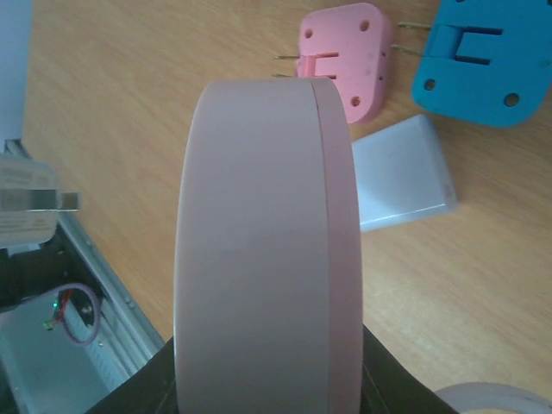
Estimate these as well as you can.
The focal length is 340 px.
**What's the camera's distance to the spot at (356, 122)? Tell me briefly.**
Looks like 19.4 cm.

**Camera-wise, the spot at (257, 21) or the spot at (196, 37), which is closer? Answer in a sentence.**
The spot at (257, 21) sits closer.

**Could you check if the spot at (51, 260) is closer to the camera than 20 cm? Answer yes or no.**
No.

